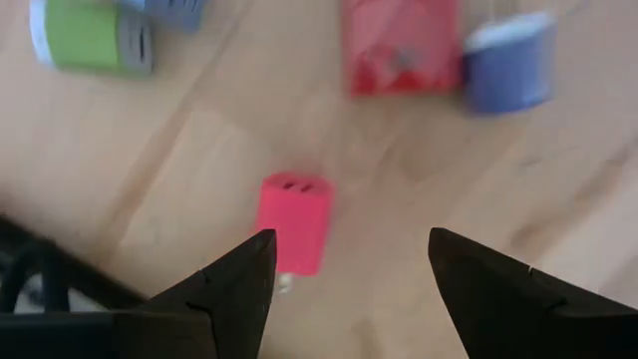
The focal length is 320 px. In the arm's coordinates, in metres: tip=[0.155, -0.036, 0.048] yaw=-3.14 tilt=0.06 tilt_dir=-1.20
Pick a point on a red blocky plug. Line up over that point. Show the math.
Red blocky plug: pixel (295, 202)
Spot straight below the gripper: (343, 182)
Error right in the image ≈ -0.023 m
Error up in the image ≈ -0.001 m
Image right, in the arm's axes = (cos(yaw), sin(yaw)) = (cos(-3.14), sin(-3.14)) = (-1.000, -0.002)
Image up, in the arm's axes = (-sin(yaw), cos(yaw)) = (0.002, -1.000)
Move = error right × image right + error up × image up = -0.023 × (-1.000, -0.002) + (-0.001) × (0.002, -1.000) = (0.023, 0.001) m
New position = tip + move = (0.155, -0.036) + (0.023, 0.001) = (0.178, -0.035) m
Length of the move = √(0.023² + 0.001²) = 0.023 m
Lined up already (within 0.02 m)? 0.023 ≥ 0.02, so no
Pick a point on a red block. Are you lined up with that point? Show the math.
Red block: pixel (402, 39)
Spot straight below the gripper: (343, 182)
Error right in the image ≈ 0.022 m
Error up in the image ≈ 0.068 m
Image right, in the arm's axes = (cos(yaw), sin(yaw)) = (cos(-3.14), sin(-3.14)) = (-1.000, -0.002)
Image up, in the arm's axes = (-sin(yaw), cos(yaw)) = (0.002, -1.000)
Move = error right × image right + error up × image up = 0.022 × (-1.000, -0.002) + 0.068 × (0.002, -1.000) = (-0.022, -0.068) m
New position = tip + move = (0.155, -0.036) + (-0.022, -0.068) = (0.133, -0.104) m
Length of the move = √((-0.022)² + (-0.068)²) = 0.071 m
Lined up (within 0.02 m)? 0.071 ≥ 0.02, so no
